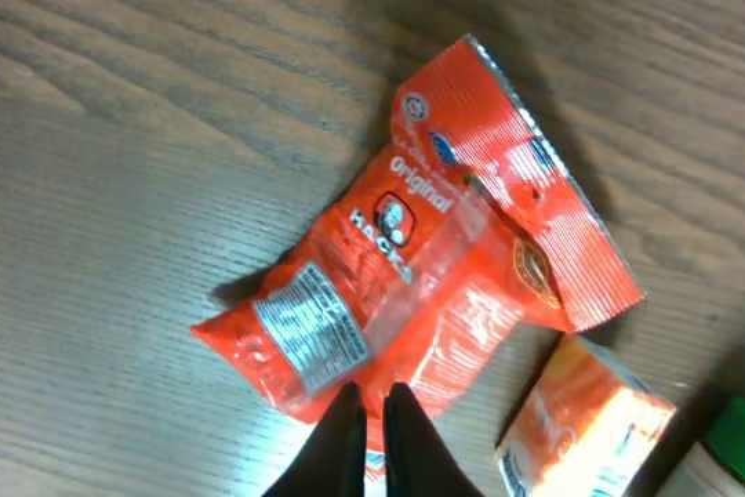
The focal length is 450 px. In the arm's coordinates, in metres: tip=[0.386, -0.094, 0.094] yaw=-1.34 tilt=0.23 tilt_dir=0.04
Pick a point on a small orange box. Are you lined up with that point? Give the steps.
Small orange box: pixel (588, 420)
Going straight down, the gripper lands at: (358, 288)
Offset right in the image ≈ 0.086 m
Offset up in the image ≈ -0.046 m
Image right, in the arm's axes = (cos(yaw), sin(yaw)) = (cos(-1.34), sin(-1.34)) = (0.229, -0.973)
Image up, in the arm's axes = (-sin(yaw), cos(yaw)) = (0.973, 0.229)
Move = offset right × image right + offset up × image up = 0.086 × (0.229, -0.973) + (-0.046) × (0.973, 0.229) = (-0.025, -0.094) m
Target = tip + move = (0.386, -0.094) + (-0.025, -0.094) = (0.361, -0.188) m
Length of the move = √((-0.025)² + (-0.094)²) = 0.097 m
Lined up (within 0.02 m)? 0.097 ≥ 0.02, so no
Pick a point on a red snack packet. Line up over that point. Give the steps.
Red snack packet: pixel (436, 278)
Going straight down, the gripper lands at: (358, 288)
Offset right in the image ≈ 0.028 m
Offset up in the image ≈ 0.007 m
Image right, in the arm's axes = (cos(yaw), sin(yaw)) = (cos(-1.34), sin(-1.34)) = (0.229, -0.973)
Image up, in the arm's axes = (-sin(yaw), cos(yaw)) = (0.973, 0.229)
Move = offset right × image right + offset up × image up = 0.028 × (0.229, -0.973) + 0.007 × (0.973, 0.229) = (0.013, -0.026) m
Target = tip + move = (0.386, -0.094) + (0.013, -0.026) = (0.399, -0.120) m
Length of the move = √(0.013² + (-0.026)²) = 0.029 m
Already lined up (within 0.02 m)? 0.029 ≥ 0.02, so no
